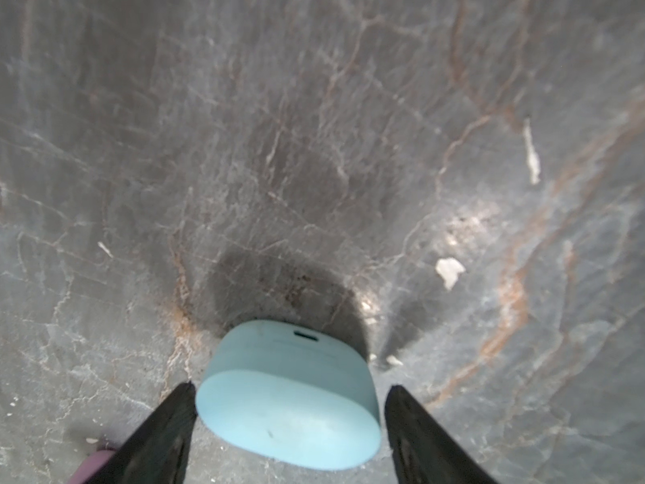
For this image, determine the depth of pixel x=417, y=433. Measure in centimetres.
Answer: ~7.3 centimetres
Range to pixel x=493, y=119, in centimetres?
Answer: ~6.9 centimetres
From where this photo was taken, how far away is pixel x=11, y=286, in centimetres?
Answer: ~9.6 centimetres
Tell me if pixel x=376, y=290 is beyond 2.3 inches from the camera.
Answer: yes
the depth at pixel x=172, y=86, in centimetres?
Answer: ~6.6 centimetres
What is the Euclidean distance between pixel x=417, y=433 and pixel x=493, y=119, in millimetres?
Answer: ~74 millimetres
